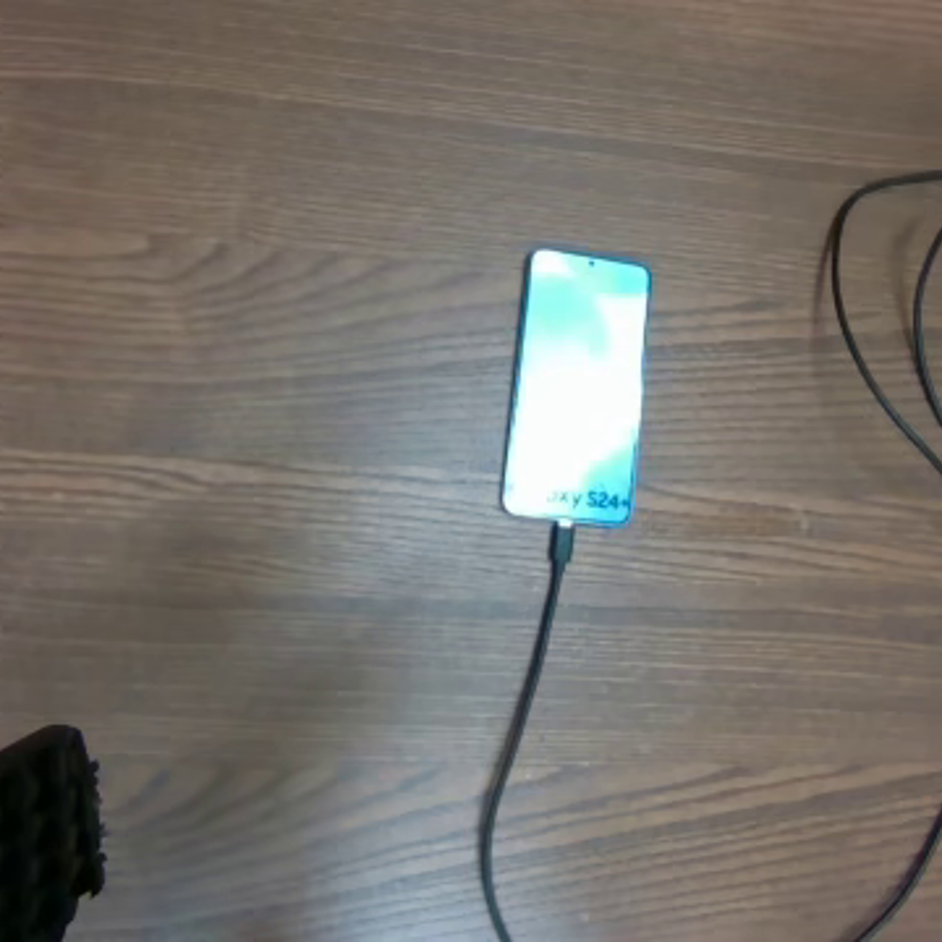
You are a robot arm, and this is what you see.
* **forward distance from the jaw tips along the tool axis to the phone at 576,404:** 38.8 cm
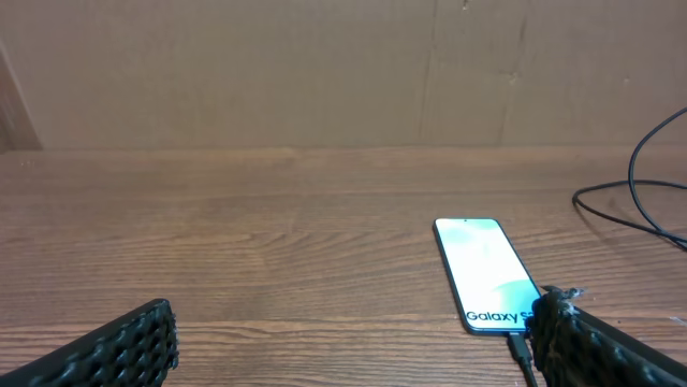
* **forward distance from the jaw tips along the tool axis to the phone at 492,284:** 18.1 cm
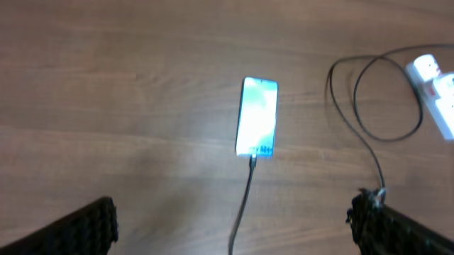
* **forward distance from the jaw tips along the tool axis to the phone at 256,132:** 33.8 cm
